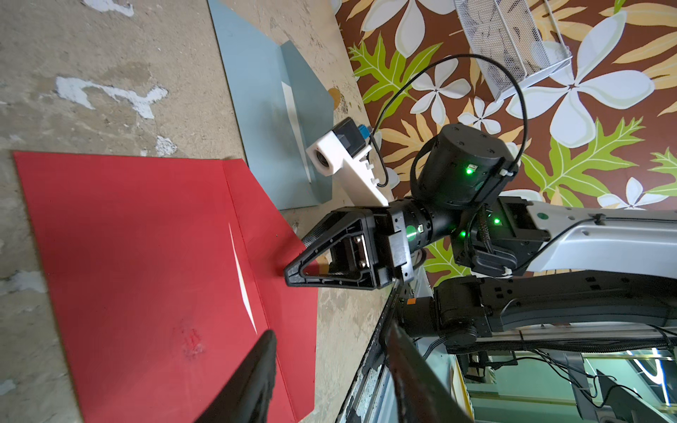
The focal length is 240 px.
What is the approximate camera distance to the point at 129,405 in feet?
0.394

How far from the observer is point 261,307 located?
0.204m

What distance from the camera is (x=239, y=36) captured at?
26.8 centimetres

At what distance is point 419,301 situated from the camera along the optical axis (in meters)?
0.429

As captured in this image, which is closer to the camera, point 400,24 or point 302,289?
point 302,289

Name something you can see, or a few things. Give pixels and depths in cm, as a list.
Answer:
- thin white strip (240, 275): 19.5 cm

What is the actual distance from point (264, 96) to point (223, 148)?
0.099 m

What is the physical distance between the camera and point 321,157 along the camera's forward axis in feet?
0.743

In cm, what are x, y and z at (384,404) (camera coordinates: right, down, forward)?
(6.8, 25.6, 32.9)

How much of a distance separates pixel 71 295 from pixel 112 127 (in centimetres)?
9.3

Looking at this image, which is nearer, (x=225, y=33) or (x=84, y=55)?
(x=84, y=55)

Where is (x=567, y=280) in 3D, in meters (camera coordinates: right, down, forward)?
(0.316, 0.093, 0.323)

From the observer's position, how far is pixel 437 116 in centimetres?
62.7

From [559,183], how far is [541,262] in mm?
426

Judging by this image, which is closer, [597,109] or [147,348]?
[147,348]

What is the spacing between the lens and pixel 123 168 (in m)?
0.145

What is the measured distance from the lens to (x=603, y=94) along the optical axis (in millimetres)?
476

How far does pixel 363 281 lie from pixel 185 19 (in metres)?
0.272
